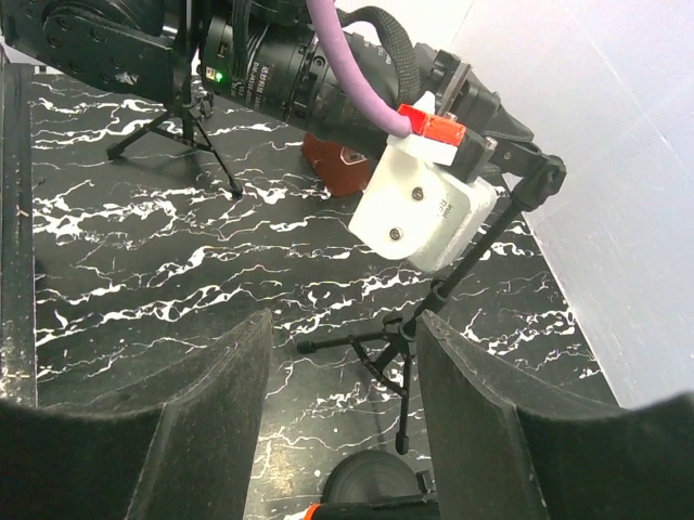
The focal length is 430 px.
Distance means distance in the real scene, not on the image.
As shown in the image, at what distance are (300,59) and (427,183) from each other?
0.095 meters

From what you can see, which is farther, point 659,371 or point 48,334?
point 659,371

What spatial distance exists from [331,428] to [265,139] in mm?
424

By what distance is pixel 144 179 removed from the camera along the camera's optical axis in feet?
1.842

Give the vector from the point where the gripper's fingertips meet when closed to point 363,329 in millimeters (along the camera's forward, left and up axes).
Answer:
(401, -22, -65)

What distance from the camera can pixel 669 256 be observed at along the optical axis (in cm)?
52.5

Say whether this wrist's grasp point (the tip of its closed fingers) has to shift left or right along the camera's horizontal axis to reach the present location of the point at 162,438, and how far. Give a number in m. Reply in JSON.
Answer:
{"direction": "left", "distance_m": 0.026}

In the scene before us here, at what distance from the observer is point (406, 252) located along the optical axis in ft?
0.575

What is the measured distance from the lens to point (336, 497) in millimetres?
441

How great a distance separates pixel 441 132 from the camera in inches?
5.63

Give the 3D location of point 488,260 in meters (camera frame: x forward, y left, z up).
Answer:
(0.659, -0.219, 0.006)

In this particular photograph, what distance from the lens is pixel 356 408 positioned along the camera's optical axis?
503 mm

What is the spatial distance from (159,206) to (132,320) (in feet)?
0.510

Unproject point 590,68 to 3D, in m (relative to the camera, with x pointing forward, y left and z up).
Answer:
(0.584, -0.338, 0.272)

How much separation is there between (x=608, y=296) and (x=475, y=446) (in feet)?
2.065

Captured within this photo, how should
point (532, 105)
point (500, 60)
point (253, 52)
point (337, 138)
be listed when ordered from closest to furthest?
point (253, 52), point (337, 138), point (532, 105), point (500, 60)

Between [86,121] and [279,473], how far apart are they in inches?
20.52

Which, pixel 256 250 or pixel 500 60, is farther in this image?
pixel 500 60

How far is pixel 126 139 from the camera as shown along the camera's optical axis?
552 mm

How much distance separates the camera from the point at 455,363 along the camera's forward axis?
0.313 feet

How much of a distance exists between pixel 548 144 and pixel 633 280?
0.242 meters

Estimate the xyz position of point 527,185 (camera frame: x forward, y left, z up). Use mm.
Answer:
(295, -125, 55)

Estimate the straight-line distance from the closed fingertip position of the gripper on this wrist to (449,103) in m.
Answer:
0.119

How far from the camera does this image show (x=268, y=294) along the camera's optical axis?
1.762 feet

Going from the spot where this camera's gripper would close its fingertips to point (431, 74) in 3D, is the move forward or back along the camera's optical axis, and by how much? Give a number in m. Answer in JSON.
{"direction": "forward", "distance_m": 0.052}

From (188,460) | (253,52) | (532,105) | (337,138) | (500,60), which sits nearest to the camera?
(188,460)
